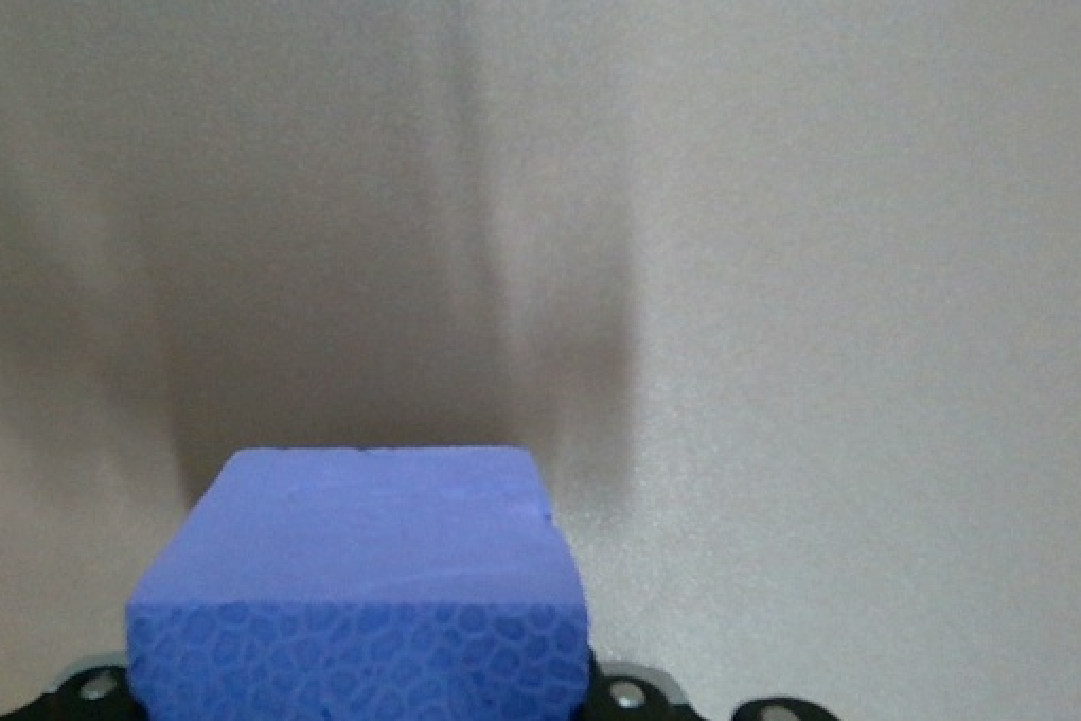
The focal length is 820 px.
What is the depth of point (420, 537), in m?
0.12
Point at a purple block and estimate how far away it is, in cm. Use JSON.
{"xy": [357, 628], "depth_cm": 10.3}
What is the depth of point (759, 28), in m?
0.15
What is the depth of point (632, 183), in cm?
16.2
